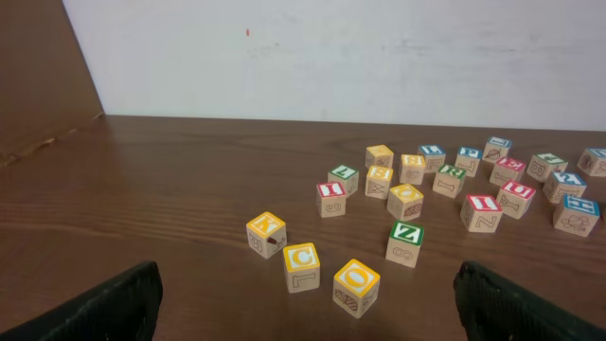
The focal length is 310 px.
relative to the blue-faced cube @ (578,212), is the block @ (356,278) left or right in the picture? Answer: Left
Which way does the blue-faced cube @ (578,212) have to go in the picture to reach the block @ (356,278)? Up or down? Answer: Down
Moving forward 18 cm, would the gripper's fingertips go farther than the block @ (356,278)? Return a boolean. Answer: True
